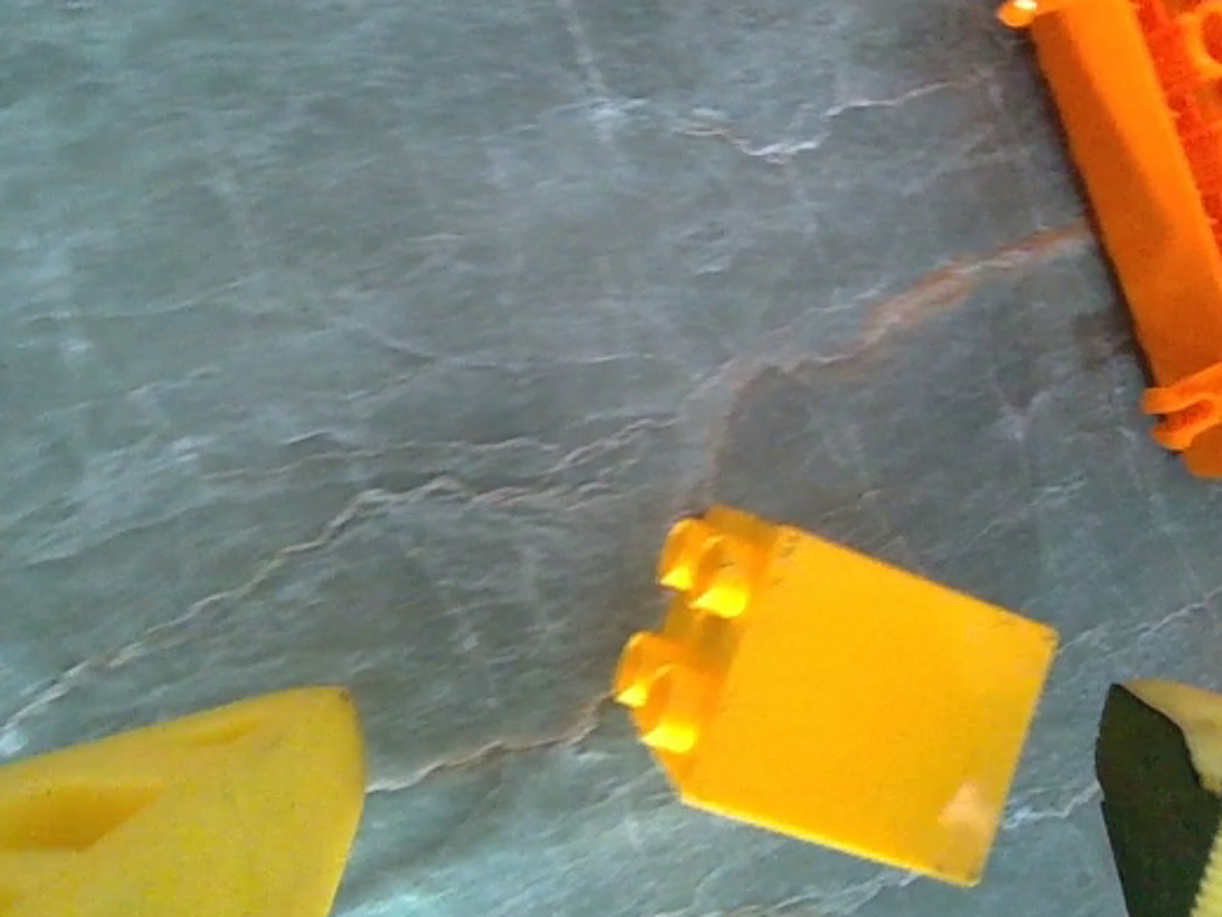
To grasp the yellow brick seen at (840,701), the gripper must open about three centimetres.
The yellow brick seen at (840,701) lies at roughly ten centimetres from the camera.
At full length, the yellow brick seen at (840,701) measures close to five centimetres.
